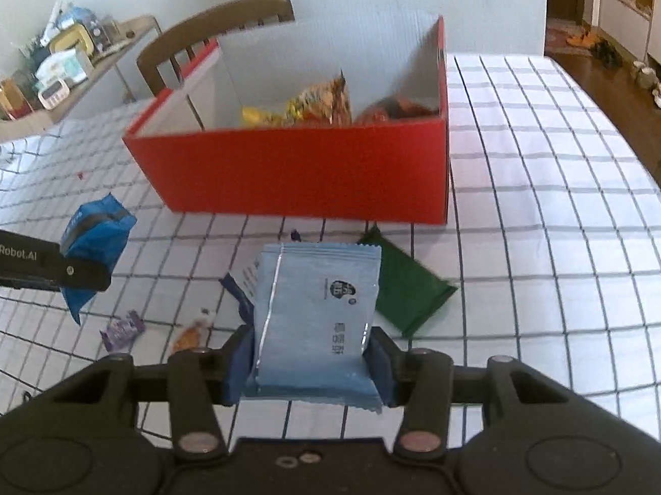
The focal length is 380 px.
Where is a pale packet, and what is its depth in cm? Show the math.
Pixel: (314, 317)
Edge pixels: (253, 318), (370, 327)
Size in the image = √((370 − 253)² + (327 − 318)²) = 117 px
Real size ≈ 4.5 cm
Distance = focal length × real size / size in the image = 380 × 4.5 / 117 = 14.6 cm
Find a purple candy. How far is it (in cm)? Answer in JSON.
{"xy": [122, 332], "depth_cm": 29.7}
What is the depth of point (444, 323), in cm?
25.0
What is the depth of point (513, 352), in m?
0.223
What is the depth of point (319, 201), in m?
0.311
